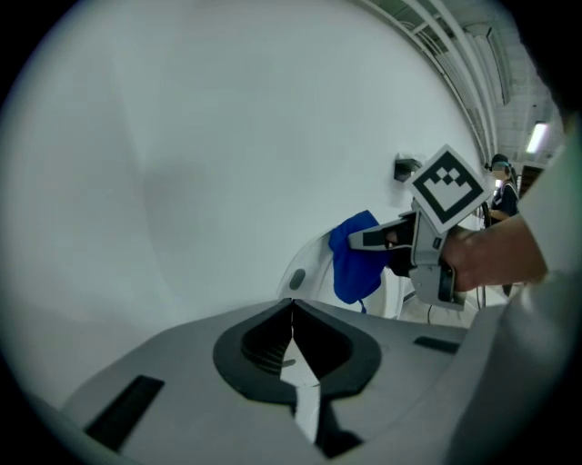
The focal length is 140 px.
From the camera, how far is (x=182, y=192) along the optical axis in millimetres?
366

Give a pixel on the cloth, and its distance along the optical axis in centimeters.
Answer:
[356,259], 20.9 centimeters

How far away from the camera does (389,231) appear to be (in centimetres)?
15.2

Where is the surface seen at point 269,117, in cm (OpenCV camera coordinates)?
(-7.1, -37.7, 37.1)

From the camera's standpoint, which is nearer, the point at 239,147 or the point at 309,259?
the point at 309,259

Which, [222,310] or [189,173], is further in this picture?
[222,310]

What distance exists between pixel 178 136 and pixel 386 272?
0.73 metres

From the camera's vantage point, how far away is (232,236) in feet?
1.47

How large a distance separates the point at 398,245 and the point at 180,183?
558mm

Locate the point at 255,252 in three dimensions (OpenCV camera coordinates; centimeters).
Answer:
(-13.1, 7.3, 48.5)

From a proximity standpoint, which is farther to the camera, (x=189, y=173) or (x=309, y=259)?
(x=189, y=173)

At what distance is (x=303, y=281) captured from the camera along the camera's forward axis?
0.783ft

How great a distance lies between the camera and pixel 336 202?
1.701ft

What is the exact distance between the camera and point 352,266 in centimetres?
21.0

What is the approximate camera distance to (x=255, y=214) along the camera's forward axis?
45.1 cm

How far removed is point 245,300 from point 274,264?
0.677 ft

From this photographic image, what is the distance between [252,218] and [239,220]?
43mm

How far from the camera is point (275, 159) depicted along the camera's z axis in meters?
0.42
